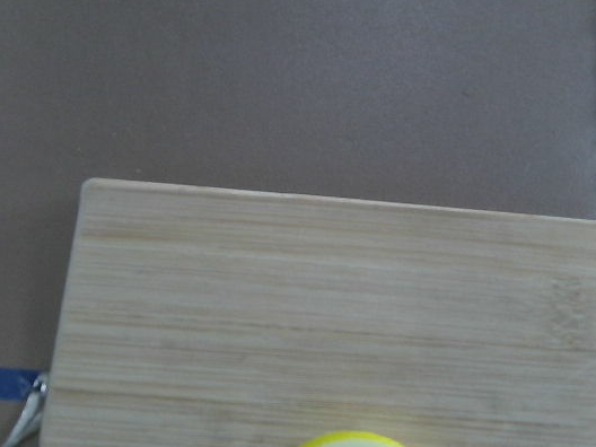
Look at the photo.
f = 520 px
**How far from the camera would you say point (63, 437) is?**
0.151m

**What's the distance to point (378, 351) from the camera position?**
0.158m

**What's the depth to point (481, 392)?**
0.156m

